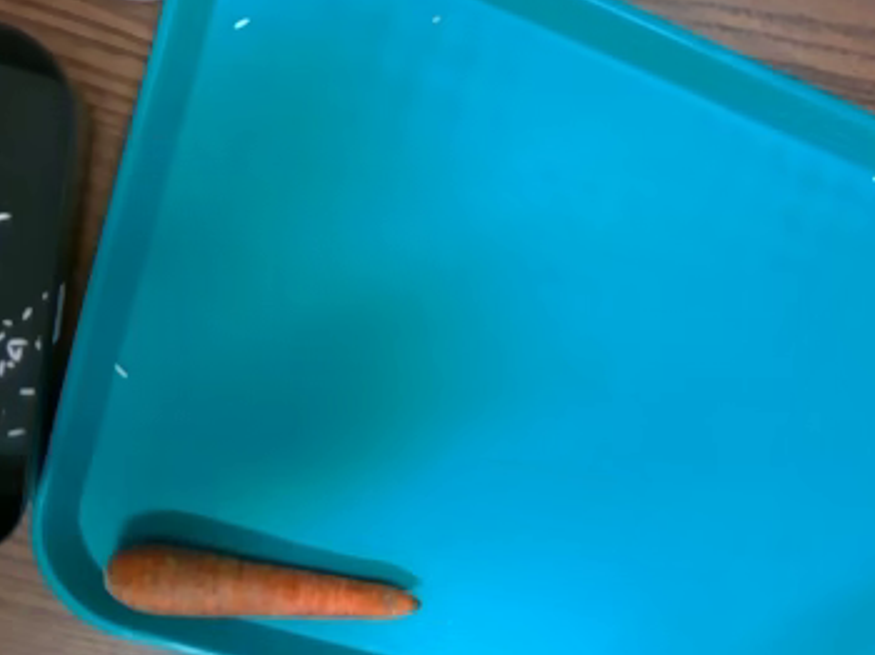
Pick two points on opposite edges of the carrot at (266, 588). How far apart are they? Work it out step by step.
True size ~ 12.7 cm
Opposite edges: (107, 575), (416, 601)
Size in pixels = sqrt((416 - 107)**2 + (601 - 575)**2) = 310 px
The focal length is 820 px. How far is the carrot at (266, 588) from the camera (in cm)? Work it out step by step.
Depth = focal length * true size / size in pixels = 820 * 12.7 / 310 = 33.6 cm
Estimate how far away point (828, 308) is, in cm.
35.2
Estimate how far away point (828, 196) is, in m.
0.338
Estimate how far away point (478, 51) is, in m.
0.307
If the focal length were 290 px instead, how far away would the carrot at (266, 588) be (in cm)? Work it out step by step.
Depth = focal length * true size / size in pixels = 290 * 12.7 / 310 = 11.9 cm
